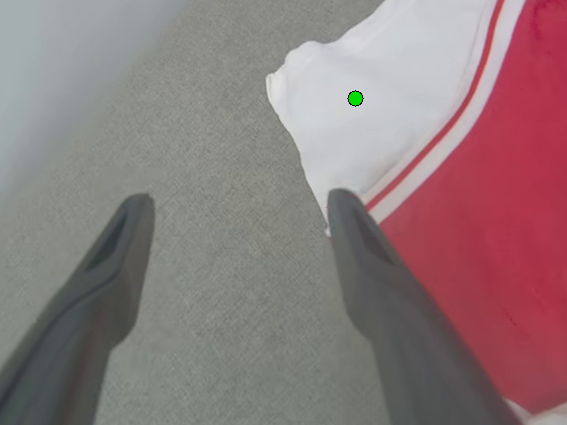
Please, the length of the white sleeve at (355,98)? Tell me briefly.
The actual length of the white sleeve at (355,98) is close to 12.9 centimeters.
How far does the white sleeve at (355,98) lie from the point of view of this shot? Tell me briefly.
Relative to the camera, the white sleeve at (355,98) sits at a depth of 26.7 centimeters.
